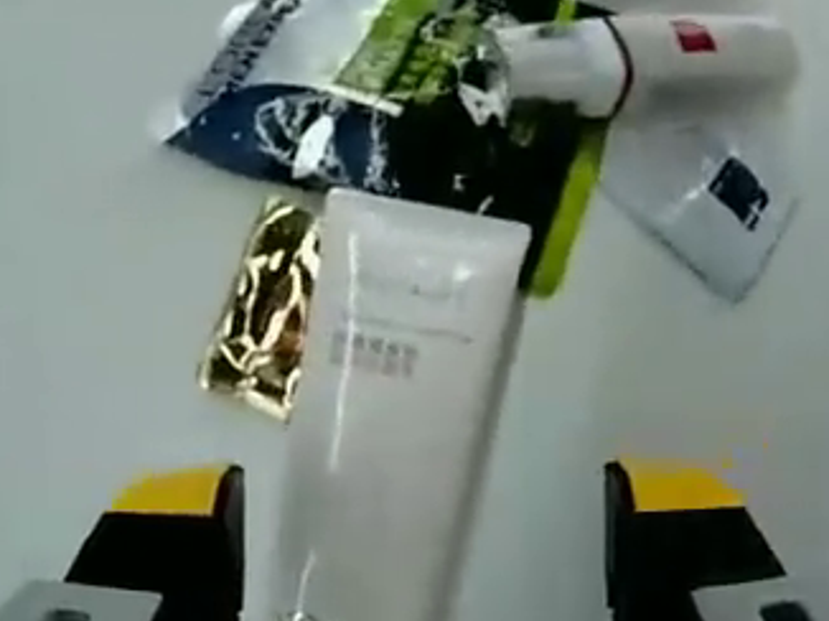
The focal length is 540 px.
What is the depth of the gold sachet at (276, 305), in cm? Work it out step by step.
Physical size ≈ 6.2 cm
Edge pixels: (242, 397), (311, 214)
Apparent size = √((311 - 242)² + (397 - 214)²) = 196 px
Distance = focal length × physical size / apparent size = 540 × 6.2 / 196 = 17.1 cm
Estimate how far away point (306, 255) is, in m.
0.165
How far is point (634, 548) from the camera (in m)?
0.077
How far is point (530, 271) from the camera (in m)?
0.165
